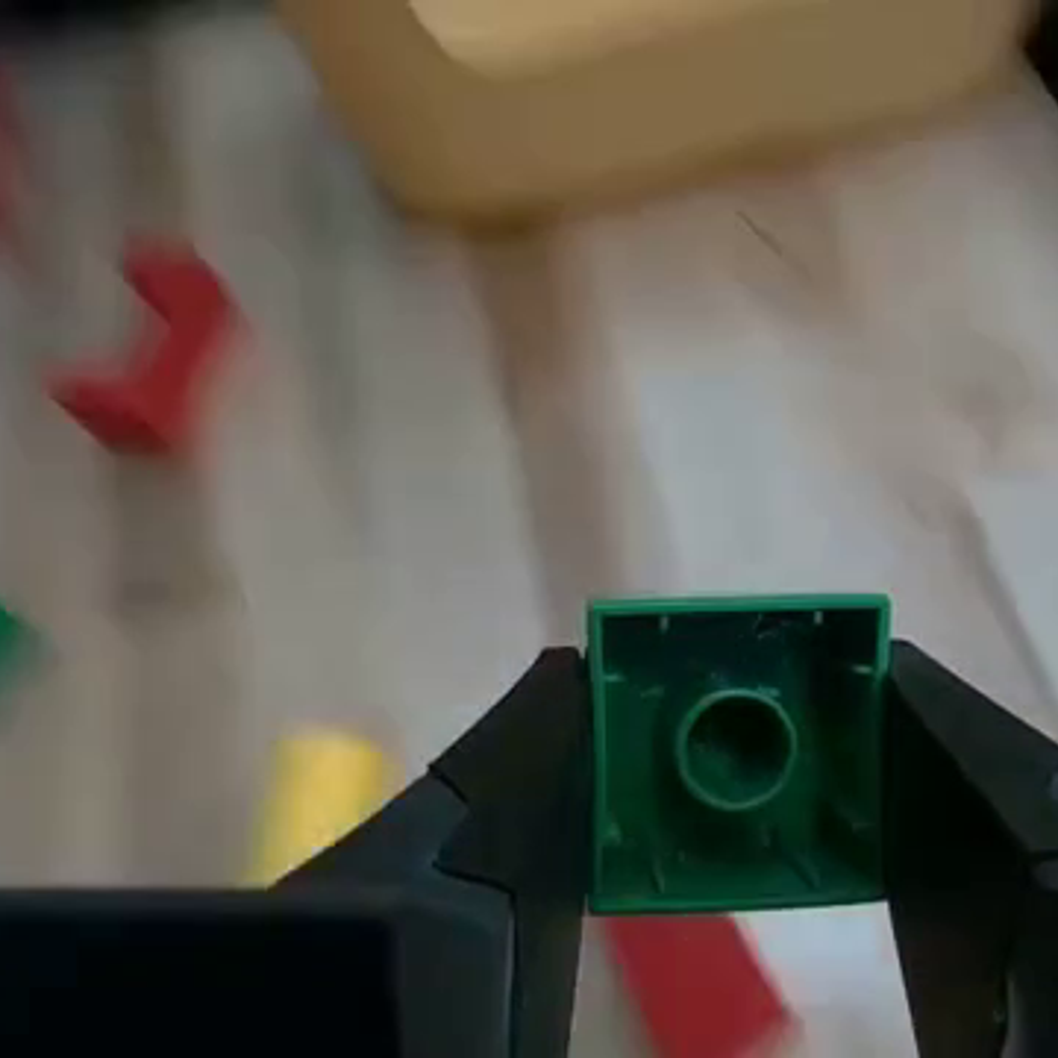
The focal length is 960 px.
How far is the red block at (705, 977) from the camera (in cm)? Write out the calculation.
Actual span ~ 2.9 cm
Edge pixels: (639, 1007), (754, 955)
Apparent span = sqrt((754 - 639)**2 + (1007 - 955)**2) = 126 px
Distance = focal length * actual span / apparent span = 960 * 2.9 / 126 = 22.1 cm
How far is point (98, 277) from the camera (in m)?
0.35
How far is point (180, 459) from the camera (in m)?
0.32
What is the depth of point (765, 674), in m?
0.10
